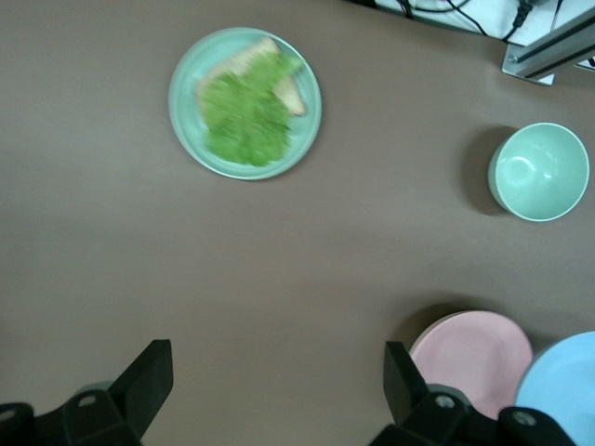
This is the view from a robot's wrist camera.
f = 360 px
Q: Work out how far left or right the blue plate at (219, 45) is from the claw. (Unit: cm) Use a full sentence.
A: The side offset from the fingertips to the blue plate at (219, 45) works out to 9.8 cm to the left.
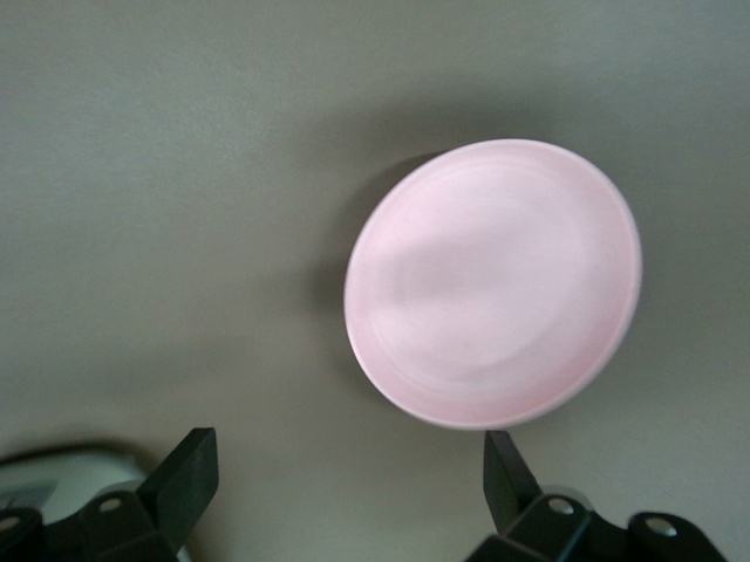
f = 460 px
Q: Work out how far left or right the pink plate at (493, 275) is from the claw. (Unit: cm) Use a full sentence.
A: The side offset from the fingertips to the pink plate at (493, 275) works out to 9.0 cm to the right.
